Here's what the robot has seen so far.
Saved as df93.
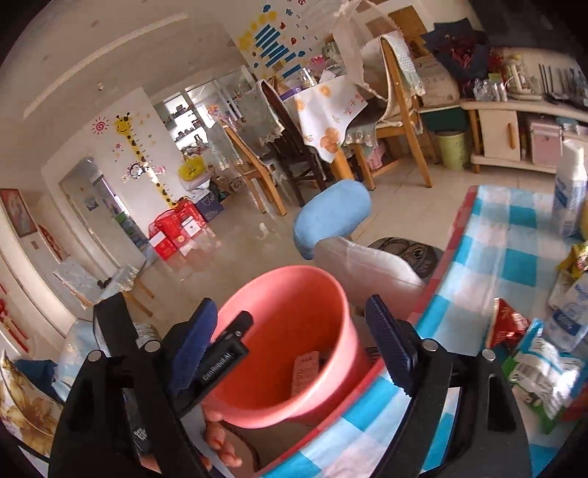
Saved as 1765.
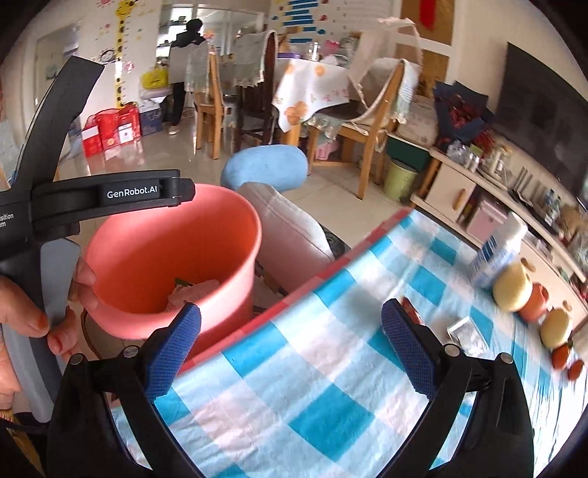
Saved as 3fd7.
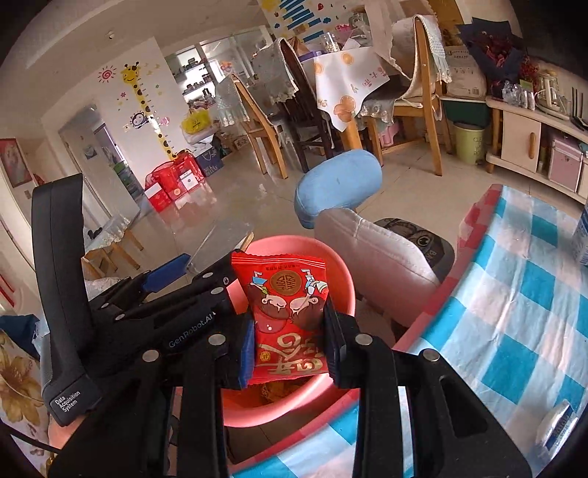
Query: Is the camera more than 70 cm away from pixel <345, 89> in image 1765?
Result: Yes
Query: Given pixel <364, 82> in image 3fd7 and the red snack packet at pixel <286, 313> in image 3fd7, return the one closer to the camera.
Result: The red snack packet at pixel <286, 313> in image 3fd7
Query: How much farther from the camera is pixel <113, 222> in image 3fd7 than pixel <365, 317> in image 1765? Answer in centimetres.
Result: 123.9 cm
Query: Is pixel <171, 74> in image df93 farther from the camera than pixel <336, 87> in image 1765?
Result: Yes
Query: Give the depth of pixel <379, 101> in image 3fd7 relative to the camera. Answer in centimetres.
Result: 99.3 cm
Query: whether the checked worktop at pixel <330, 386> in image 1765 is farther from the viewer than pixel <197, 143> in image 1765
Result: No
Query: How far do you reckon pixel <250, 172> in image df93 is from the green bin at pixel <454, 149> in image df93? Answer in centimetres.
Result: 153.0 cm
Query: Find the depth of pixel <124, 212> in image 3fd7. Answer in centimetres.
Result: 270.0 cm
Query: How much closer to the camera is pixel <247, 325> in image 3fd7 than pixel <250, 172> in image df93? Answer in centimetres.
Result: 169.8 cm
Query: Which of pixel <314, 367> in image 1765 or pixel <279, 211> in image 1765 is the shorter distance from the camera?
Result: Pixel <314, 367> in image 1765
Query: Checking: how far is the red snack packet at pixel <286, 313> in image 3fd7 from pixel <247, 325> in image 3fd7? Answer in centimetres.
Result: 2.0 cm
